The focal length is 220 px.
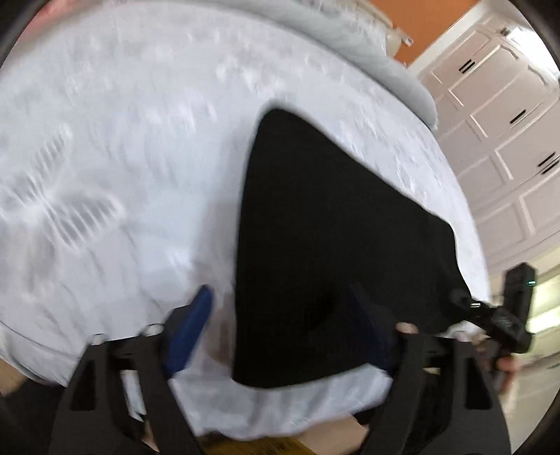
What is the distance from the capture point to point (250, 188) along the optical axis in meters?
0.152

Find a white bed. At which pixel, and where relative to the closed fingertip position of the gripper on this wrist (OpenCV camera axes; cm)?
[123, 158], offset (-13.5, -9.5, 1.4)

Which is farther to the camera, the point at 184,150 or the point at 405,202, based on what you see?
the point at 405,202

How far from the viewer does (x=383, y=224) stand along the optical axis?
0.204m

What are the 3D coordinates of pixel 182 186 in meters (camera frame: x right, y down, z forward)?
(-0.079, -0.034, 0.163)

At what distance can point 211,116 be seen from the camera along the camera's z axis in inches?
8.21

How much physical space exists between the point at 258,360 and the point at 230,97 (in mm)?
283

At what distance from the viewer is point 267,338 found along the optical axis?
122mm

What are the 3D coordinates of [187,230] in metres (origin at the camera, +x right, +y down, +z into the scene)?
(-0.068, 0.002, 0.151)

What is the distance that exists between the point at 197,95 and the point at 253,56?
21.2 centimetres

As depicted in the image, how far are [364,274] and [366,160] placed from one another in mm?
220

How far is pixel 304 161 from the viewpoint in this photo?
18.1 cm

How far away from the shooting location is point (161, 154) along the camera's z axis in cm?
16.4

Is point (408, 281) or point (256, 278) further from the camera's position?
point (408, 281)

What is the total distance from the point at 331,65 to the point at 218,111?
0.540 m

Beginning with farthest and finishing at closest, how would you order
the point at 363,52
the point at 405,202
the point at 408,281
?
the point at 363,52
the point at 405,202
the point at 408,281

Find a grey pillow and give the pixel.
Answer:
(368,46)

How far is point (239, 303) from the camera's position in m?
0.126

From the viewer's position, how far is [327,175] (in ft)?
0.620
